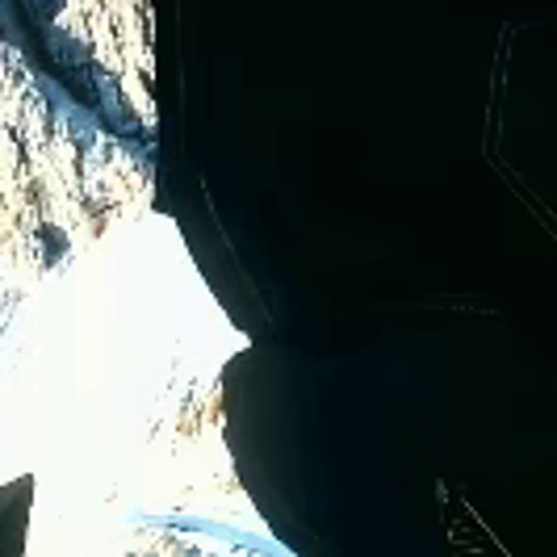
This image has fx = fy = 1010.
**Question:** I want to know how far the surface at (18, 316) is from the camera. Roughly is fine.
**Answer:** About 0.47 m

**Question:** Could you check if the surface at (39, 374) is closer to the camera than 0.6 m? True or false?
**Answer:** True

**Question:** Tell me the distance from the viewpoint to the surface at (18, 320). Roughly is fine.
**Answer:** About 0.47 m

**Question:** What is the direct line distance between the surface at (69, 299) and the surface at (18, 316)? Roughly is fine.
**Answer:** About 0.03 m

